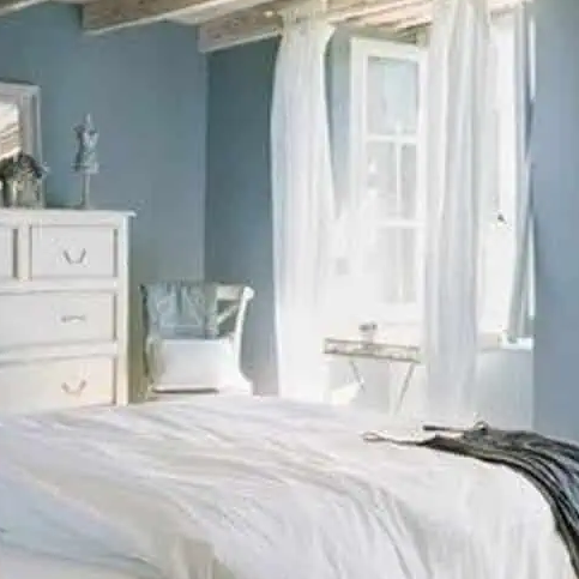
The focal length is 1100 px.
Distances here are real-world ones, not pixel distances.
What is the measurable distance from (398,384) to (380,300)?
1.63 ft

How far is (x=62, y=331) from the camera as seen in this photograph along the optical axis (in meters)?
5.16

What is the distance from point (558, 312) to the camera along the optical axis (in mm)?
4473

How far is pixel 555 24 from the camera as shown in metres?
4.47

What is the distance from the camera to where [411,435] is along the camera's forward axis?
10.5ft

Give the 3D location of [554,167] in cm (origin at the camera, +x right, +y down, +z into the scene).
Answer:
(110, -51, 450)

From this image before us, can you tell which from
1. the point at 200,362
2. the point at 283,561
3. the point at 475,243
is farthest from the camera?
the point at 200,362

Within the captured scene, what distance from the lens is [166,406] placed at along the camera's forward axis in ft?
11.8

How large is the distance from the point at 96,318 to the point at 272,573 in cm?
329

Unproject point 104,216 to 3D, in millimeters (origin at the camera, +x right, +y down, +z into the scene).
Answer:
(-871, -346, 5282)

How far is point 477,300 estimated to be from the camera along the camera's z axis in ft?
14.7

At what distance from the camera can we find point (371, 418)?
347 centimetres

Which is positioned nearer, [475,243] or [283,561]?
[283,561]

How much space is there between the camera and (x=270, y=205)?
19.2 feet

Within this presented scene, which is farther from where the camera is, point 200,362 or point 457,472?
point 200,362

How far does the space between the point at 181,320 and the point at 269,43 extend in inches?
60.7

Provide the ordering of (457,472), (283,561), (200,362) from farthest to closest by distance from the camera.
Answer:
(200,362) → (457,472) → (283,561)

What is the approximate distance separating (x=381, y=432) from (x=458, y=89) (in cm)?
182

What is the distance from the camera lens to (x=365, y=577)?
2243 millimetres

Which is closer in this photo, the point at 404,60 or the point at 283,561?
the point at 283,561

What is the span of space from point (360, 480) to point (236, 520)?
0.39 meters

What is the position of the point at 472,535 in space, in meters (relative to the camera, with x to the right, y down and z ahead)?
(0.41, 0.55, 2.46)

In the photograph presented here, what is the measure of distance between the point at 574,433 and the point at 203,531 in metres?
2.60
